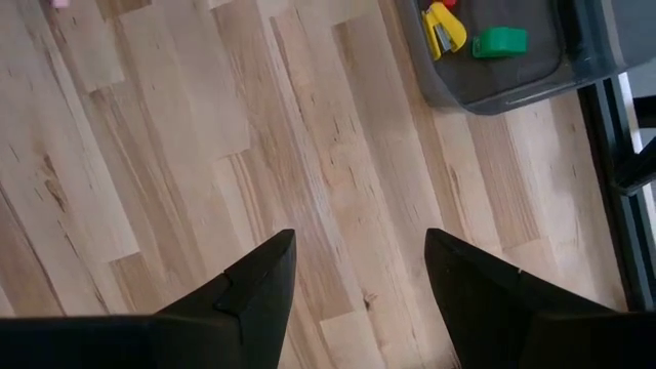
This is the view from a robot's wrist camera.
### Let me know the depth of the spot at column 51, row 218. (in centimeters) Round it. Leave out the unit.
29

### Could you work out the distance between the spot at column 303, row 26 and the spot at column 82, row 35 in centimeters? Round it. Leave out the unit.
18

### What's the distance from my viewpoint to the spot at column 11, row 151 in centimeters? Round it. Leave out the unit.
28

